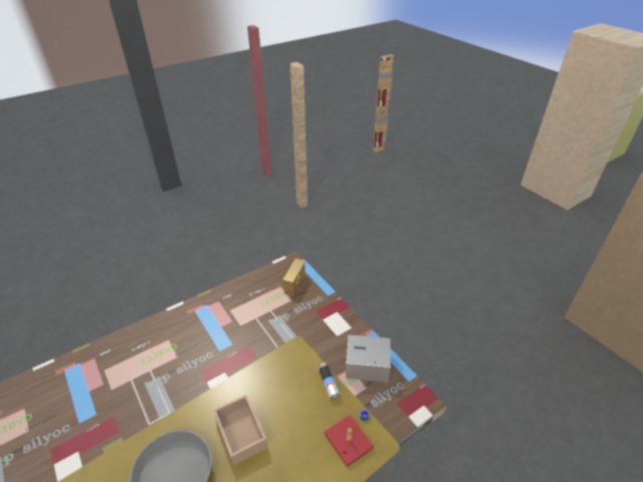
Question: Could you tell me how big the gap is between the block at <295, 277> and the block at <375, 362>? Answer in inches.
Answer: 7.5

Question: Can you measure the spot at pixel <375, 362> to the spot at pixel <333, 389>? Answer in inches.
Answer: 3.7

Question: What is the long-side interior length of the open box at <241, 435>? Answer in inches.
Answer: 3.3

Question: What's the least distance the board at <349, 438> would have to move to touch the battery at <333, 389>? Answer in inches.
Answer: 1.6

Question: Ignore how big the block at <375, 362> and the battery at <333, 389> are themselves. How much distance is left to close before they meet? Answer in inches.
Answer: 1.0

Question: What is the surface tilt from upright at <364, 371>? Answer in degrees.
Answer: 0

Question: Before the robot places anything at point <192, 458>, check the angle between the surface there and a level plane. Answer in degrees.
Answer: 0

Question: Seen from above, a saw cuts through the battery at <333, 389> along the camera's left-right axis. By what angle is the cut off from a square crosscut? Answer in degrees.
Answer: 19

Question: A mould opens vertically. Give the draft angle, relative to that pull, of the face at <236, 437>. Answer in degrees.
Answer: 90

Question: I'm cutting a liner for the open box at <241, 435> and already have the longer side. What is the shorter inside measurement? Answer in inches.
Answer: 2.1

